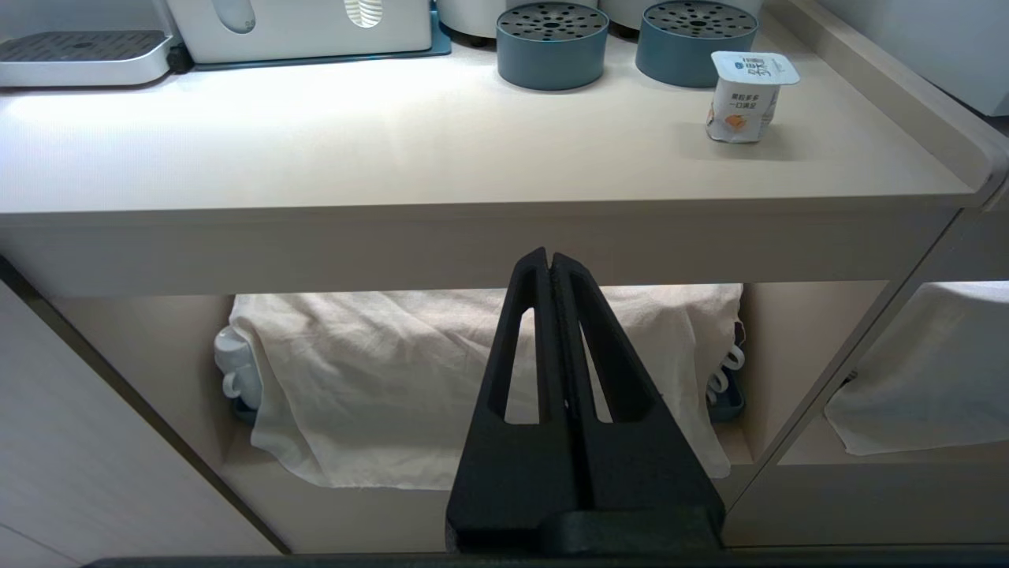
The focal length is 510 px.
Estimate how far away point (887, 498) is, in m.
0.872
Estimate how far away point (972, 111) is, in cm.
47.7
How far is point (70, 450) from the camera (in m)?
0.670
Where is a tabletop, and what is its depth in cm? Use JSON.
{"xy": [395, 150], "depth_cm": 45.8}
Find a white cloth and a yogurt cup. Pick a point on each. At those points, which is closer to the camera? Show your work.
White cloth: pixel (378, 379), depth ≈ 75.5 cm
Yogurt cup: pixel (747, 95), depth ≈ 42.4 cm
Comparison: 42.4 < 75.5
Closer to the camera: yogurt cup
